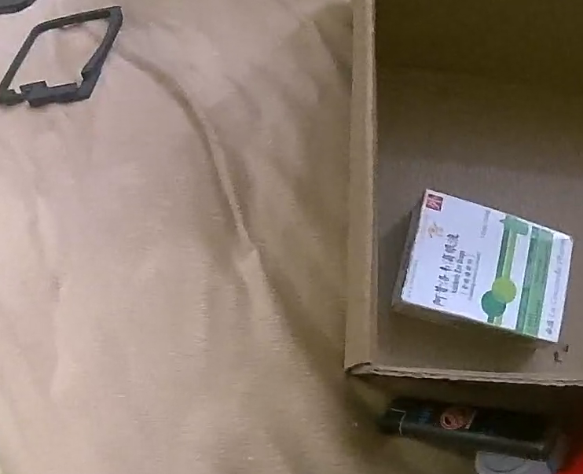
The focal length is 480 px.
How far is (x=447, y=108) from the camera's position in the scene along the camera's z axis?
27.2 centimetres

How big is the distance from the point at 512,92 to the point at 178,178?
0.699 ft

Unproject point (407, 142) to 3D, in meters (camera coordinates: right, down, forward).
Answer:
(0.063, -0.055, 0.267)

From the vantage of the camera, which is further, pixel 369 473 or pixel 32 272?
pixel 32 272

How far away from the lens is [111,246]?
29.3 cm

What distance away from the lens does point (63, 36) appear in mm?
375

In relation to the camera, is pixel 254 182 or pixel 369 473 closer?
pixel 369 473

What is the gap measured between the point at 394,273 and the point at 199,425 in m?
0.13

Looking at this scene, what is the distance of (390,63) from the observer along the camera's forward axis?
28.7 centimetres

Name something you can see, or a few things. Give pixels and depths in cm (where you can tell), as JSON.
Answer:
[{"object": "white-and-green medicine carton", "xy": [482, 267], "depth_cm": 20.5}, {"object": "black printed tube", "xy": [463, 424], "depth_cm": 18.3}, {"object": "beige bedsheet", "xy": [199, 290], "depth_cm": 26.9}, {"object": "open brown cardboard box", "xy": [365, 133]}]

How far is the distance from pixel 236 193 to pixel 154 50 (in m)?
0.16

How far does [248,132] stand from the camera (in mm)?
302

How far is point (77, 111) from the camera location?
342 millimetres

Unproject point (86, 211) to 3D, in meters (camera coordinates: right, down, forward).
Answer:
(-0.136, -0.023, 0.306)

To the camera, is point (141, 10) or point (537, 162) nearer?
point (537, 162)

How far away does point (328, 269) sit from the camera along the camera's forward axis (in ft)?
0.82

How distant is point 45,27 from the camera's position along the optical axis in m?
0.38

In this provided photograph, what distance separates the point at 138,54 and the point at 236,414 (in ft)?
0.94
